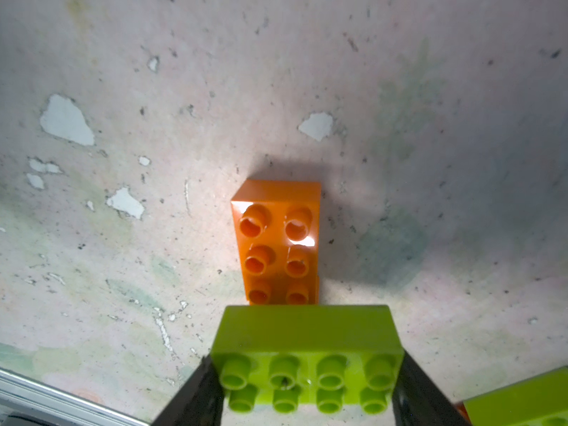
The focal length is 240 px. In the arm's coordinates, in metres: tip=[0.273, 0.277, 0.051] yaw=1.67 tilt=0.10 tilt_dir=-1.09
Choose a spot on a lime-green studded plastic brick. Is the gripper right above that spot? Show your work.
Lime-green studded plastic brick: pixel (307, 332)
Where the gripper would land: (302, 356)
Error right in the image ≈ 0.002 m
Error up in the image ≈ 0.025 m
Image right, in the arm's axes = (cos(yaw), sin(yaw)) = (cos(1.67), sin(1.67)) = (-0.099, 0.995)
Image up, in the arm's axes = (-sin(yaw), cos(yaw)) = (-0.995, -0.099)
Move = error right × image right + error up × image up = 0.002 × (-0.099, 0.995) + 0.025 × (-0.995, -0.099) = (-0.025, 0.000) m
New position = tip + move = (0.273, 0.277) + (-0.025, 0.000) = (0.248, 0.277) m
Distance to move = √((-0.025)² + 0.000²) = 0.025 m
Lined up (within 0.02 m)? 0.025 ≥ 0.02, so no
